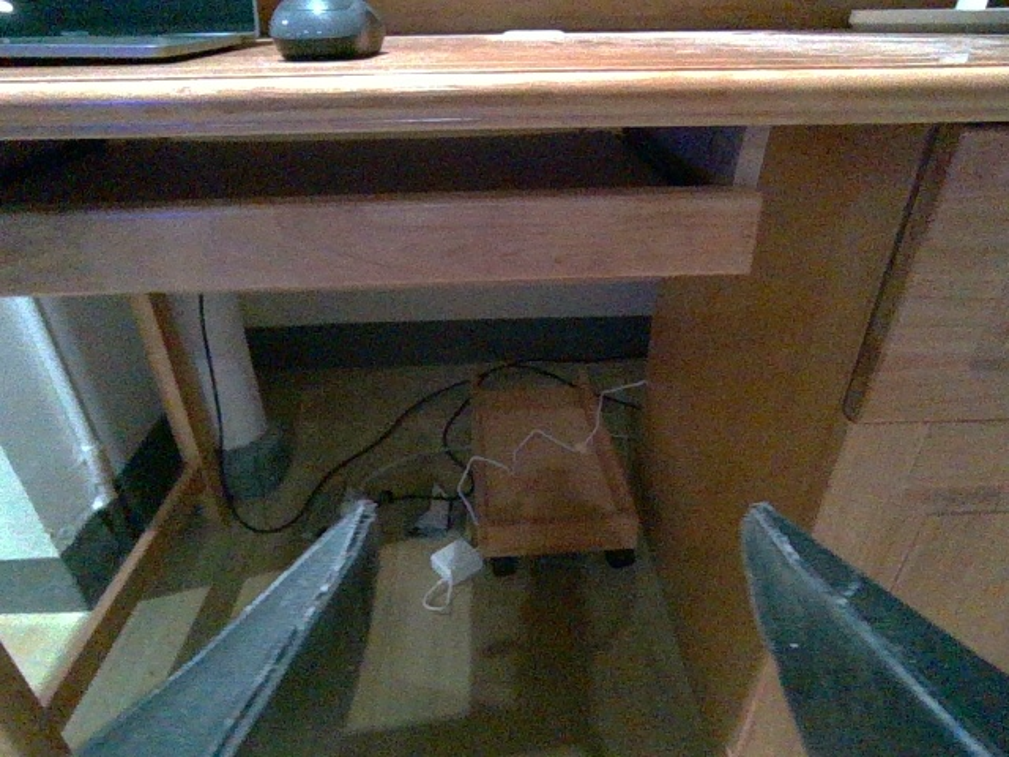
> Tell me if the small low wooden trolley at pixel (551, 473) is wider than 12 cm.
1. No
2. Yes
2
> Give the depth of the white adapter at pixel (456, 566) relative to the camera.
1. 105.1 cm
2. 215.3 cm
3. 903.5 cm
4. 441.1 cm
1
> Need to know the nearer one: the mouse at pixel (325, 27) or the small low wooden trolley at pixel (551, 473).
1. the small low wooden trolley
2. the mouse
2
